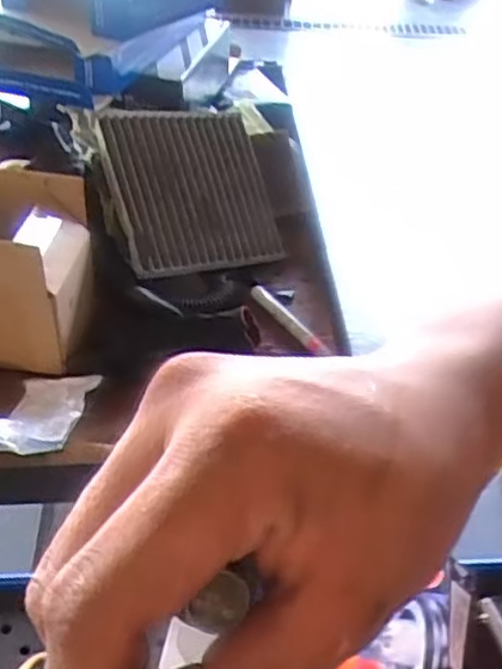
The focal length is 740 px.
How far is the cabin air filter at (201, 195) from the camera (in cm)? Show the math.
Opposite edges: (96, 115), (284, 257)
Real size ≈ 25.4 cm
Size in the image = √((284 - 96)² + (257 - 115)²) = 236 px
Depth = focal length · real size / size in the image = 740 · 25.4 / 236 = 79.6 cm
